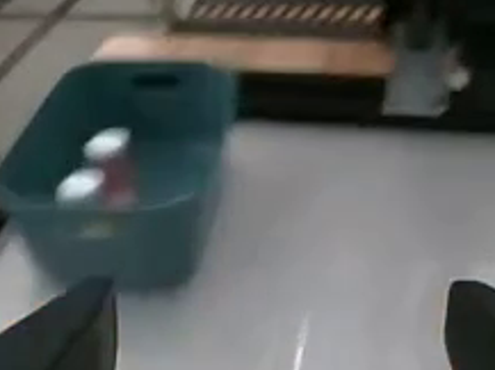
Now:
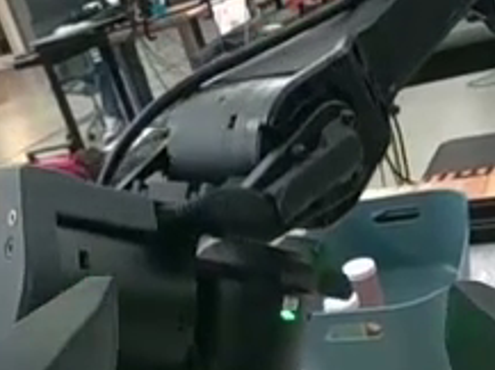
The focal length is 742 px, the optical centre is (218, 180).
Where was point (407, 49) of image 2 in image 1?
moved
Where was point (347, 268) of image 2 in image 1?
[98, 140]
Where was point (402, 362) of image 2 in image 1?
[142, 259]
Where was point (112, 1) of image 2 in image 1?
out of view
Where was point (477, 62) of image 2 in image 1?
out of view
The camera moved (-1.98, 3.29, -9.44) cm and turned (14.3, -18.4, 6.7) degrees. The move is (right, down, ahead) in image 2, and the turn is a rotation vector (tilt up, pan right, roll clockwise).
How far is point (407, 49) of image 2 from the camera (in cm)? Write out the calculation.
Same point in image 1: it moved, so can't triangulate
Depth by eye ~ 30.2 cm
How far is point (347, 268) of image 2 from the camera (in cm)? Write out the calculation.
Same point in image 1: (98, 140)
Lens distortion: small
With the camera's turn undone = (98, 140) rotated by (-14.3, 18.4, -6.7) degrees = (346, 329)
Parallax in y = 329 - 268 = 61 px
Pixels from centre = 329 - 180 = 149 px
Depth = (focal length * move down - pixels from centre * move ahead) / parallax = (742 * 3.29 - 149 * (-9.44)) / 61 = (2441.18 - (-1406.56)) / 61 = 3847.74 / 61 = 63.1 cm
